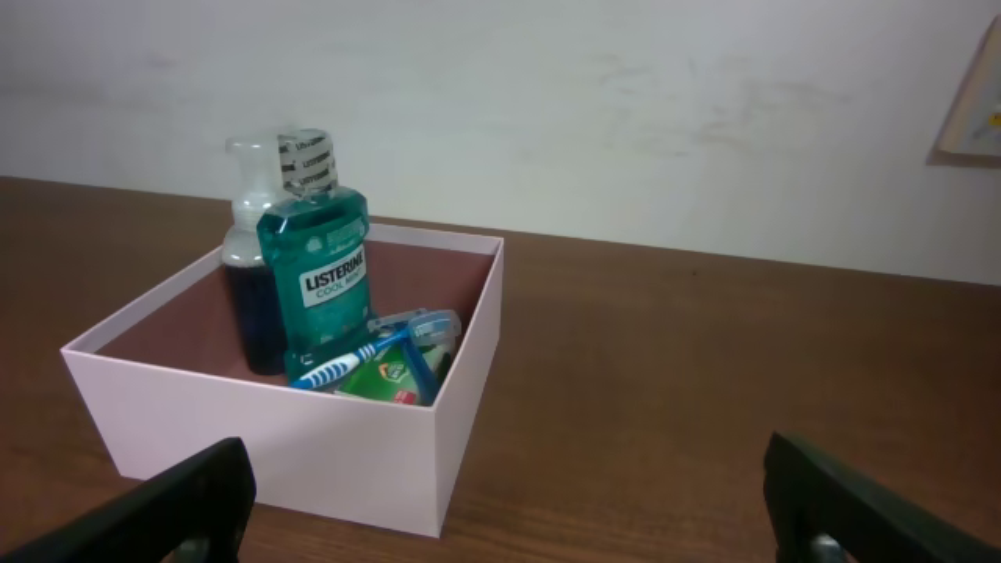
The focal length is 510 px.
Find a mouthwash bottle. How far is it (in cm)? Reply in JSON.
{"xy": [315, 227], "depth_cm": 31.2}
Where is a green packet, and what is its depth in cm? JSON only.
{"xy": [380, 382], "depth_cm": 34.0}
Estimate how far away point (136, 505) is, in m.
0.07
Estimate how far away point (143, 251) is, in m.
0.55
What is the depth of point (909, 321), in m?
0.48
